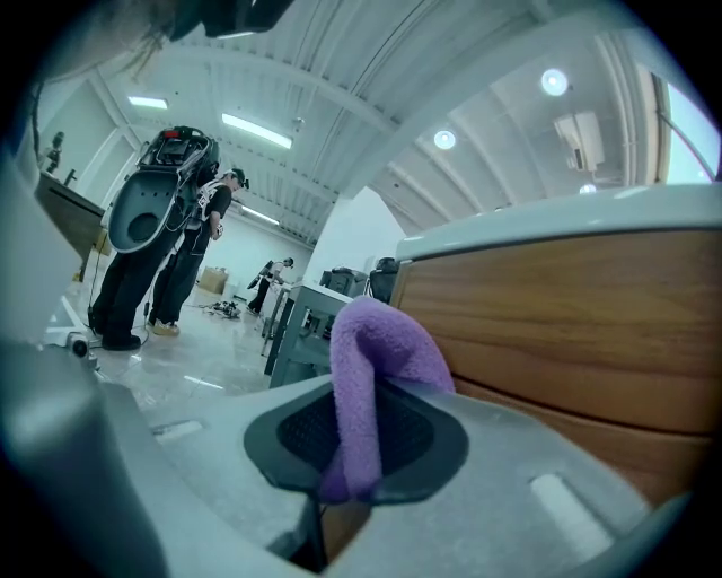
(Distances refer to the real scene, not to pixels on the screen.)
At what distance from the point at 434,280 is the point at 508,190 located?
5656 millimetres

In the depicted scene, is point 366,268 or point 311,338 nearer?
point 311,338

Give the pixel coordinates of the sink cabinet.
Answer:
(574, 327)

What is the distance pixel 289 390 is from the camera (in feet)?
0.236

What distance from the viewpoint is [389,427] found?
75 millimetres

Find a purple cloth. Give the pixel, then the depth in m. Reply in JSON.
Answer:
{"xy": [372, 366], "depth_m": 0.087}

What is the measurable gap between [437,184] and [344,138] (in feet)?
10.178

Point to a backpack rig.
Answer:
(142,208)

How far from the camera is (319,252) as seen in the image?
9.464 feet

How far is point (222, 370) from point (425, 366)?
1.548 m

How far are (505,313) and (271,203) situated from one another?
221.32 inches

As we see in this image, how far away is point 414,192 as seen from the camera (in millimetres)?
4246

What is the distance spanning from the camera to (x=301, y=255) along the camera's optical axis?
5315 mm

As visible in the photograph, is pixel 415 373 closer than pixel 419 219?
Yes

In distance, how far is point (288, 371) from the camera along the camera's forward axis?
3.512 ft

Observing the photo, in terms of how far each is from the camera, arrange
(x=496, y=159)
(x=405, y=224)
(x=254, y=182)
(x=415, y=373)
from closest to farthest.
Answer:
(x=415, y=373)
(x=496, y=159)
(x=254, y=182)
(x=405, y=224)

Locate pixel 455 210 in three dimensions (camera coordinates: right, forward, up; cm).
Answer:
(289.4, 468.4, 248.0)

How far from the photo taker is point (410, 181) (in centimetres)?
401.2

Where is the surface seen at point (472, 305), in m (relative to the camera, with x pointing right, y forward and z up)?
(0.062, 0.087, -0.009)

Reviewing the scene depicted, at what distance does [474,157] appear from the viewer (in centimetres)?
294.2
